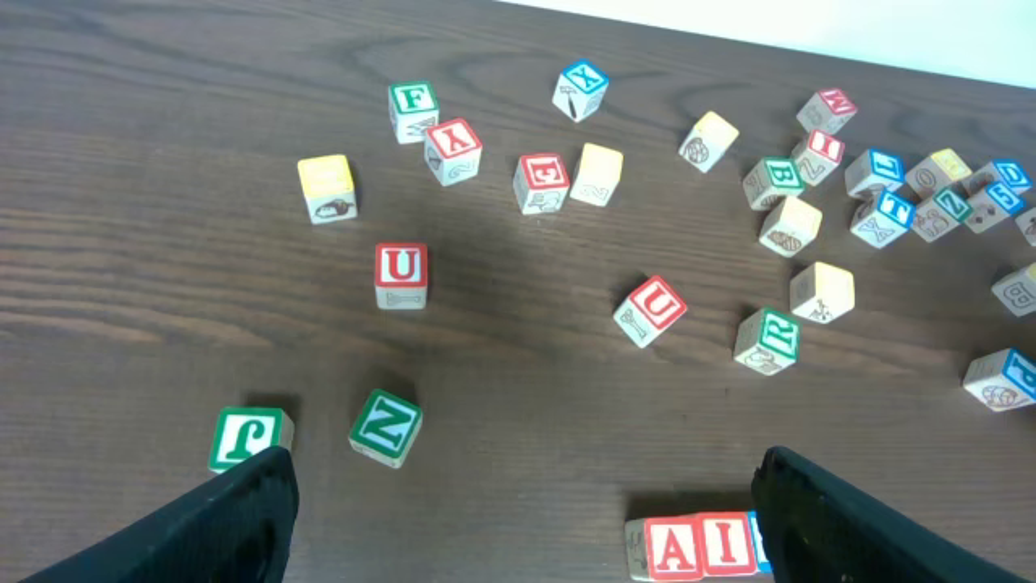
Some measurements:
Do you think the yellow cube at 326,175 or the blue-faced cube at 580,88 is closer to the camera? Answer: The yellow cube, it seems.
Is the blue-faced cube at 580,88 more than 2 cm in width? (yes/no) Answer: yes
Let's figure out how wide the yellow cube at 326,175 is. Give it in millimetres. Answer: Approximately 29 mm.
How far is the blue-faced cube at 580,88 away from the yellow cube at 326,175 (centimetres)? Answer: I'd say 20.7 cm.
